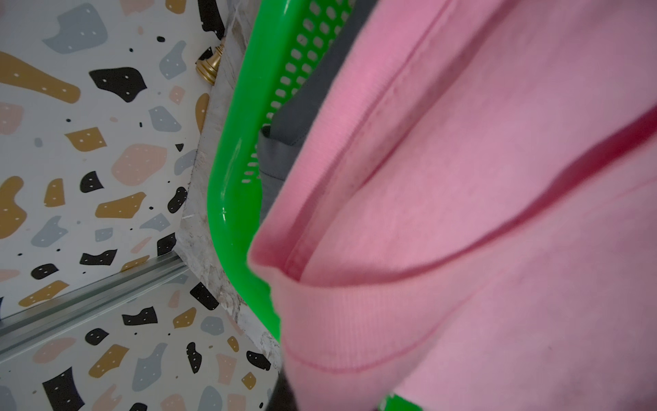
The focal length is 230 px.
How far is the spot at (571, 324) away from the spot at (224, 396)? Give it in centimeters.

About 43.4 cm apart.

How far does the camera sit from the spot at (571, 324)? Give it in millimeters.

The spot at (571, 324) sits about 91 mm away.

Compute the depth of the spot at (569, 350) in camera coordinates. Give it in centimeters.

Roughly 9.6 cm.

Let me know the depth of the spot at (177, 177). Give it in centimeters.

34.6 cm from the camera.

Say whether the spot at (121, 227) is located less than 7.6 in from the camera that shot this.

no

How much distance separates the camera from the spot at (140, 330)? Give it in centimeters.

Depth: 35.9 cm.

